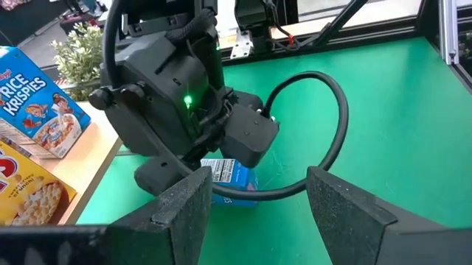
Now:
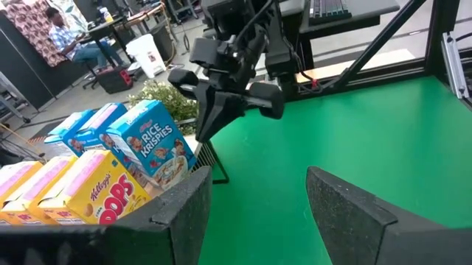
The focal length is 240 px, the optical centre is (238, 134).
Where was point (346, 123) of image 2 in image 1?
[322, 88]
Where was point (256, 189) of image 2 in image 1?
hidden
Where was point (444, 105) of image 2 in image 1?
[431, 72]
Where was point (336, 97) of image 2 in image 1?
[314, 57]
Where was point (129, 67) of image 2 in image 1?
[100, 17]
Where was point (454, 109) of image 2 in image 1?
[442, 77]
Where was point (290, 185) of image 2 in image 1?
hidden
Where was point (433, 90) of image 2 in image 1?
[421, 54]
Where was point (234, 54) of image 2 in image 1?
out of view
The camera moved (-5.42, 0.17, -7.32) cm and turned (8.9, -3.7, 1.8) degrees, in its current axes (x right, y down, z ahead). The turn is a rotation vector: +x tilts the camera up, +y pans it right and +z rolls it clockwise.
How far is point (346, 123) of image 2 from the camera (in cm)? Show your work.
Same point in image 1: (322, 88)
Lens distortion: small
Without the rotation = (322, 88) rotated by (-8.9, 3.7, -1.8) degrees = (337, 122)
Parallax in x = 337 - 346 = -9 px, too small to triangulate
Estimated depth: about 56.0 cm
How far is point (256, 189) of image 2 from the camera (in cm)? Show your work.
Same point in image 1: hidden, so can't triangulate
Estimated depth: about 49.8 cm
